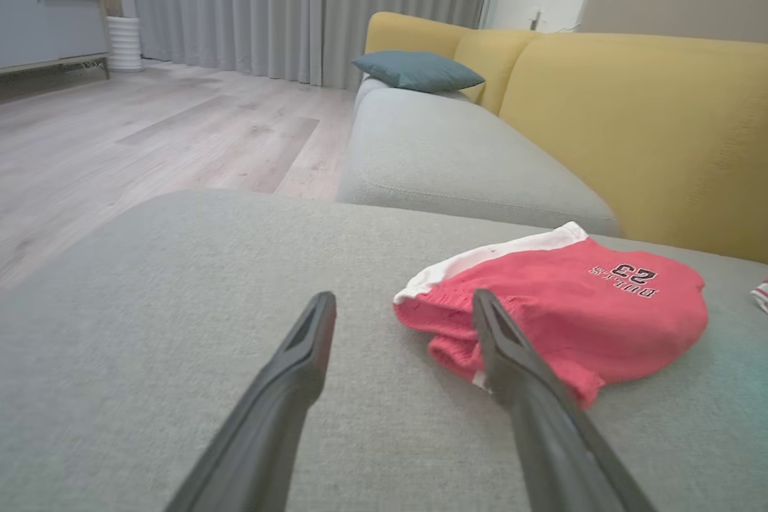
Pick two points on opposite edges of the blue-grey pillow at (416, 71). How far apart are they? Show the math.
Actual size ≈ 57.2 cm
Endpoints: (360, 69), (478, 74)
Size in the image = √((478 − 360)² + (74 − 69)²) = 118 px
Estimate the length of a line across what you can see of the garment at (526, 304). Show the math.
Actual size ≈ 22.0 cm
Endpoints: (409, 281), (697, 338)
Size in the image = √((697 − 409)² + (338 − 281)²) = 294 px
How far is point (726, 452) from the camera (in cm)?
21.2
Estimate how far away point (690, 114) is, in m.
0.605
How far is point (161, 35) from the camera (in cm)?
306.9
